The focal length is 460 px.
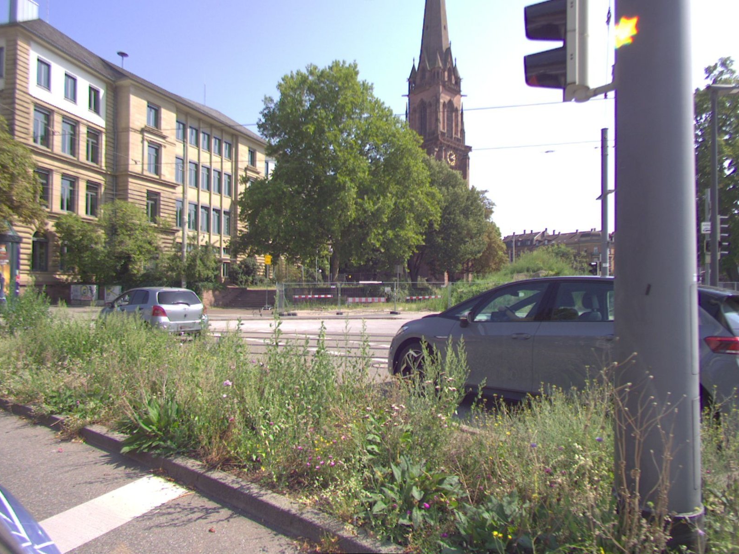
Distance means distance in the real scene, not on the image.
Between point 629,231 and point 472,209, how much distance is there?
51456mm

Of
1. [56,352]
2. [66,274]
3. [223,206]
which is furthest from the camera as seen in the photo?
[223,206]

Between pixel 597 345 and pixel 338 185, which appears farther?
pixel 338 185

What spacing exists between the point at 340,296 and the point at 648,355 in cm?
4064

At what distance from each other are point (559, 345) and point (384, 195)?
133 ft

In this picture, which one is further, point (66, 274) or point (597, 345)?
point (66, 274)

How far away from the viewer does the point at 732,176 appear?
34881 mm

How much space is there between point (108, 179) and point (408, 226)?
26916 millimetres

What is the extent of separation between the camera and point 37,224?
34309mm

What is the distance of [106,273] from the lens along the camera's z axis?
1311 inches

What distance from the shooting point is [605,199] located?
16.9 metres

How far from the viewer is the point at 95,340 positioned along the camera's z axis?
262 inches

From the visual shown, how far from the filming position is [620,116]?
2.25 metres

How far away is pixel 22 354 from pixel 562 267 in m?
47.0

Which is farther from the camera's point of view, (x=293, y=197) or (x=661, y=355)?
(x=293, y=197)

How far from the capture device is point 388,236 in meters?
38.6

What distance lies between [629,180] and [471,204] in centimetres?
4922

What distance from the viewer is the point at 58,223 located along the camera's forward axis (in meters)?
36.0

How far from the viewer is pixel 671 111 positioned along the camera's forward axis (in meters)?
2.03

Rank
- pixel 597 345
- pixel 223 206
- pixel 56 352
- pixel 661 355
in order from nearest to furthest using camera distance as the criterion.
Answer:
pixel 661 355
pixel 597 345
pixel 56 352
pixel 223 206

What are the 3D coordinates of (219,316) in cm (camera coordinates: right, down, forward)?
(-400, 101, 1228)

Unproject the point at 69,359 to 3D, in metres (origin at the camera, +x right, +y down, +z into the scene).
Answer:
(-4.40, 1.18, 6.77)

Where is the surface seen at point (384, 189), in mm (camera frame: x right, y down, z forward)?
(1327, -7200, 39056)
